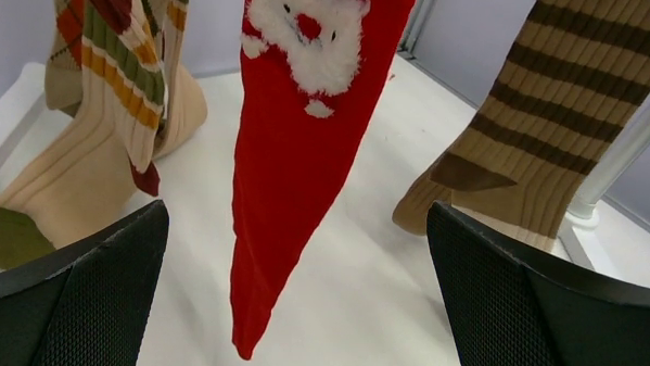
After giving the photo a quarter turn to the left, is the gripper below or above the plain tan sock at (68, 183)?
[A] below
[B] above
B

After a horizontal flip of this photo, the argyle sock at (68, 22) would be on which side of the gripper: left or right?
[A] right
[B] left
A

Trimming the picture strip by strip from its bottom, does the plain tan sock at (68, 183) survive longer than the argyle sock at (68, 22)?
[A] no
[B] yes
A

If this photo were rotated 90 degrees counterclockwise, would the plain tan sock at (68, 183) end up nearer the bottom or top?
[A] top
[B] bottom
B

